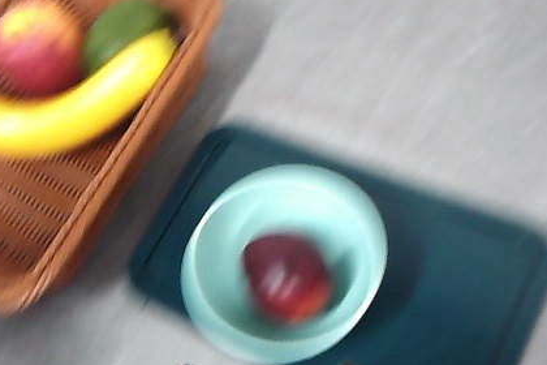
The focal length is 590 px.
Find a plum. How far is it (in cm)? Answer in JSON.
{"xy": [289, 280], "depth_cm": 34.6}
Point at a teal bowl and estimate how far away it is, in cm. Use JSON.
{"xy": [308, 200], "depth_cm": 38.9}
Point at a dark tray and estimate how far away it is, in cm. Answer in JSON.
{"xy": [440, 336], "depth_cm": 37.2}
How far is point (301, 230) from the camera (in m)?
0.40
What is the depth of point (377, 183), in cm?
41.9
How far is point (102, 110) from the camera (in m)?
0.43
